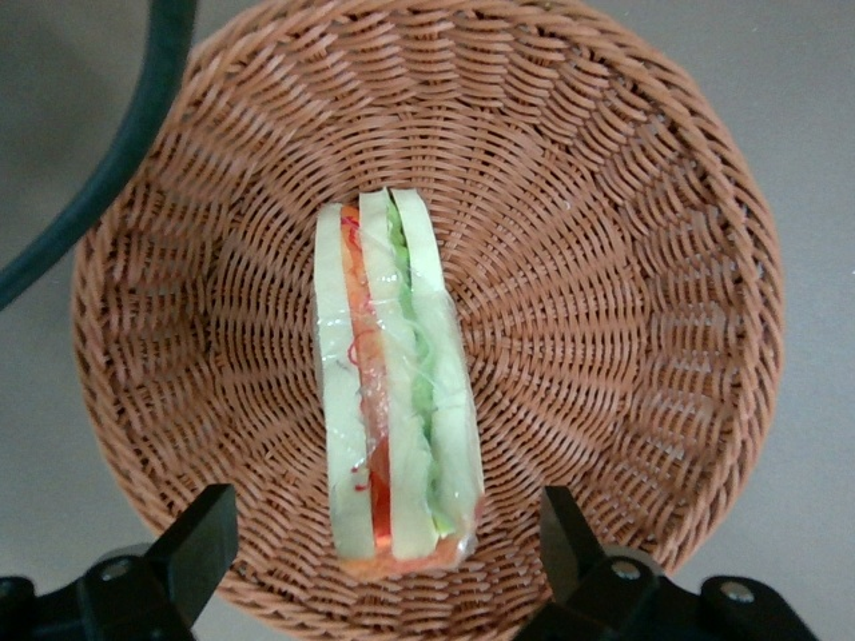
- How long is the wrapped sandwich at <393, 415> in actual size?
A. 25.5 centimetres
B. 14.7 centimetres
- B
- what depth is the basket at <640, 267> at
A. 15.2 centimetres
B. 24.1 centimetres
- B
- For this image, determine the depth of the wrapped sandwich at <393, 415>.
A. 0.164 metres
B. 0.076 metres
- A
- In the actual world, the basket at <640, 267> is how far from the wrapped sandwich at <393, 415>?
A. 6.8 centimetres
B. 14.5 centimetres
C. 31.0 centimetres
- B
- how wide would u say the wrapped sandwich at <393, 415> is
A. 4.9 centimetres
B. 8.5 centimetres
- A
